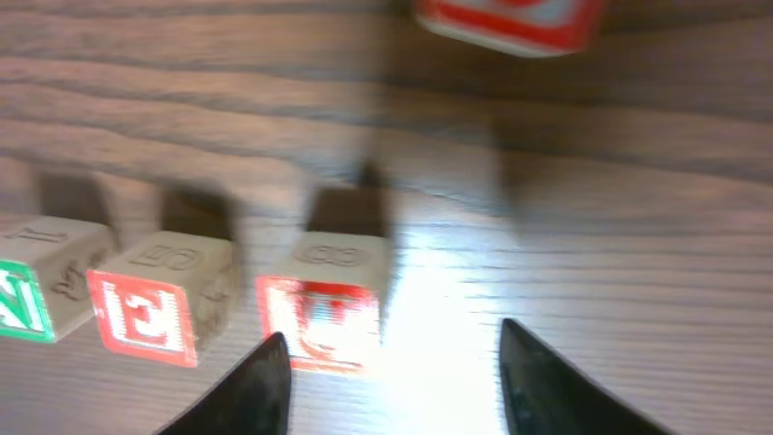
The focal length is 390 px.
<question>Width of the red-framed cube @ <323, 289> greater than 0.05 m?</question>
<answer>nope</answer>
